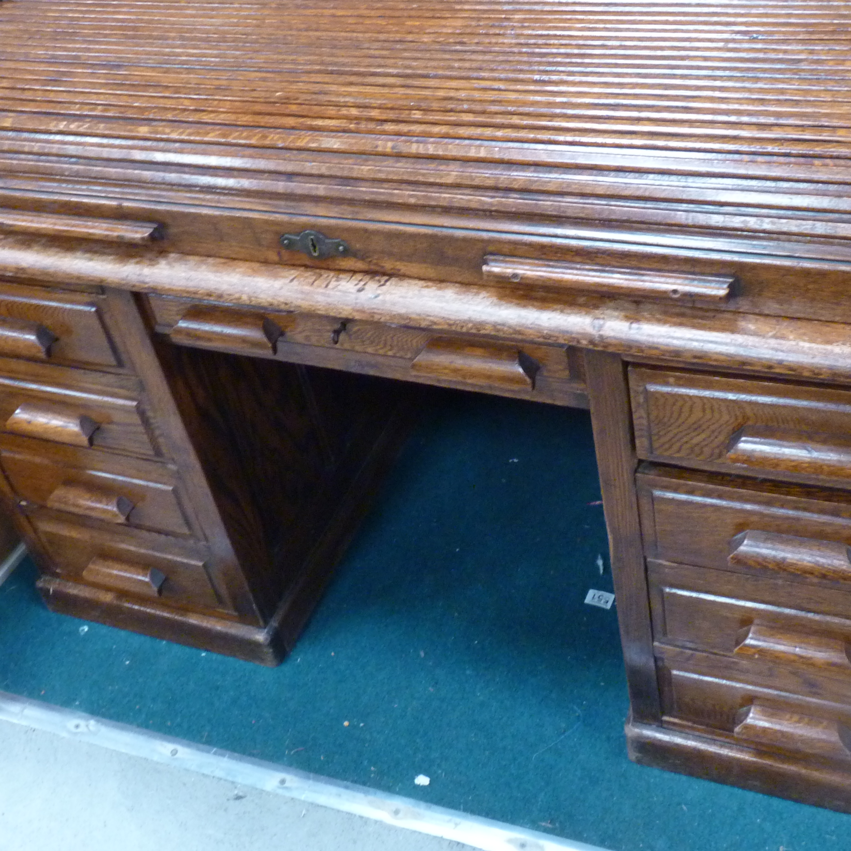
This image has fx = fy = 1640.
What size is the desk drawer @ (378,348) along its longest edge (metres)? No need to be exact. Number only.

0.5

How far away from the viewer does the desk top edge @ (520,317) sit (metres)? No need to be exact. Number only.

1.9

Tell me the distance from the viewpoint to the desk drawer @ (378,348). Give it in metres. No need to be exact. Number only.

2.1

